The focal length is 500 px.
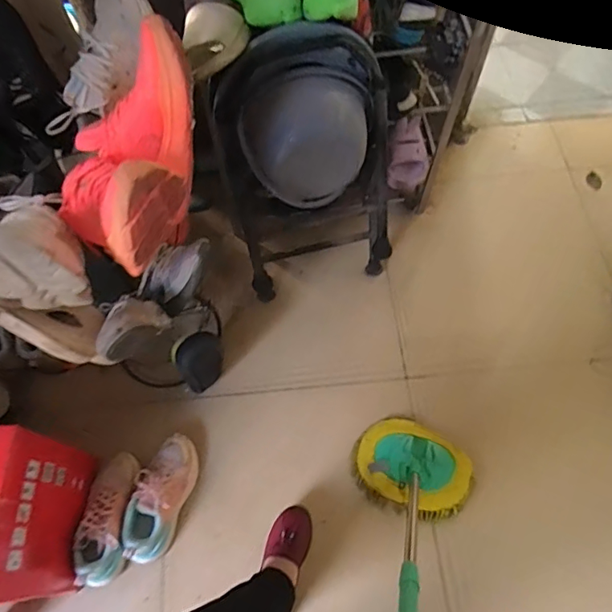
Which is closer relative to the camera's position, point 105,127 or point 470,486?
point 105,127

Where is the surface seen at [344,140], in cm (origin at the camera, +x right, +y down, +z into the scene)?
(7.3, -30.9, 94.1)

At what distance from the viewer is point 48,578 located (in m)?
0.957

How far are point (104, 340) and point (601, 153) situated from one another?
1423 mm

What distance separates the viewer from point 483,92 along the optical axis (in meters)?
1.516

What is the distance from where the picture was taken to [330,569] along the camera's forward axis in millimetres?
1051

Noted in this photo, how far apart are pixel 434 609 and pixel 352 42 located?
3.521 feet

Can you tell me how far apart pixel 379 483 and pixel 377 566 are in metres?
0.161

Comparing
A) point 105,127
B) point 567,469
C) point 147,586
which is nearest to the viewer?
point 105,127

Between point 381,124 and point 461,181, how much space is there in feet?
1.968

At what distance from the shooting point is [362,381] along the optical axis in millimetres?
1174

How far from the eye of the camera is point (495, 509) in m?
1.139

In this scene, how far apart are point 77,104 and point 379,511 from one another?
943mm

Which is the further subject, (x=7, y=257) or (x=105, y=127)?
(x=105, y=127)

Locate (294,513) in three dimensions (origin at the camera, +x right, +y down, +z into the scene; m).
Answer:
(-0.024, 0.432, 1.047)

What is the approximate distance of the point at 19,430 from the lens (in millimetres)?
856

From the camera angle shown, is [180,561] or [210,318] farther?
[210,318]

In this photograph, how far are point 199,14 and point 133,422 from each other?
844 mm

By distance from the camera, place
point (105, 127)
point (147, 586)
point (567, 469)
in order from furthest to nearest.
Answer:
point (567, 469)
point (147, 586)
point (105, 127)

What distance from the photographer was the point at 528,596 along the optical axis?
103.7 centimetres

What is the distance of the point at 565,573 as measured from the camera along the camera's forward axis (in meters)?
1.077

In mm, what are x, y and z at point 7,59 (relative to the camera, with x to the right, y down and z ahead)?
(-421, -349, 710)

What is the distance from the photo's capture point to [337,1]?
78.4cm
